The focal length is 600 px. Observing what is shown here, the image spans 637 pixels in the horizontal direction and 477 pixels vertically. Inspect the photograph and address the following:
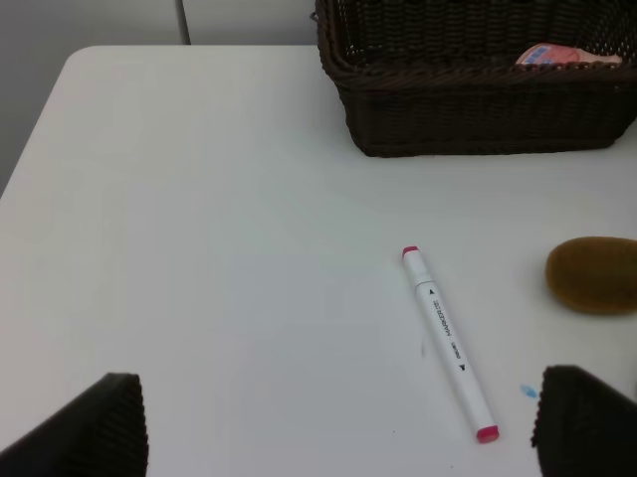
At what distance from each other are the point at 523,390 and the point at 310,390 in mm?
138

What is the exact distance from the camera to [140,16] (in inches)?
27.51

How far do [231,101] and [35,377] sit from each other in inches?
12.80

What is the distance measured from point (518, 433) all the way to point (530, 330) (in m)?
0.08

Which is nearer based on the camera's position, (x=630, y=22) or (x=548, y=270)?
(x=548, y=270)

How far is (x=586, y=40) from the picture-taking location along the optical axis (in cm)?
64.0

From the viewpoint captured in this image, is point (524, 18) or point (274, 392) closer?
point (274, 392)

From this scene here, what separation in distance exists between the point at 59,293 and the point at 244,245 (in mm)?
141

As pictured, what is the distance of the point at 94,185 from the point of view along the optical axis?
0.53m

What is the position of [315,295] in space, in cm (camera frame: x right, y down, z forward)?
(-0.2, 4.5, 44.8)

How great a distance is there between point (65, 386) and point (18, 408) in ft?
0.10

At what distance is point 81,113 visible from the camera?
1.965 feet

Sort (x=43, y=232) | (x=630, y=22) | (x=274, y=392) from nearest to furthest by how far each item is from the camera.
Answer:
(x=274, y=392), (x=43, y=232), (x=630, y=22)

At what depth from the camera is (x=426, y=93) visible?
482mm

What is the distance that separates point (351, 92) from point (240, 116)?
6.02 inches

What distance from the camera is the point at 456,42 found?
66.2 centimetres

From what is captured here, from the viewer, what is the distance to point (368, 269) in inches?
18.28

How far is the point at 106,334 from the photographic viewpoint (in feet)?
1.40

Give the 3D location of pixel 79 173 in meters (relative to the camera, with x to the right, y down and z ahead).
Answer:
(-0.211, -0.055, 0.541)

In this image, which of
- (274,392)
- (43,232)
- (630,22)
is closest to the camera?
(274,392)

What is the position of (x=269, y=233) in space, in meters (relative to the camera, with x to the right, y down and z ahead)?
(-0.039, -0.001, 0.492)

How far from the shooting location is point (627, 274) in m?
0.42

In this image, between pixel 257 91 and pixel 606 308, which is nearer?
pixel 606 308
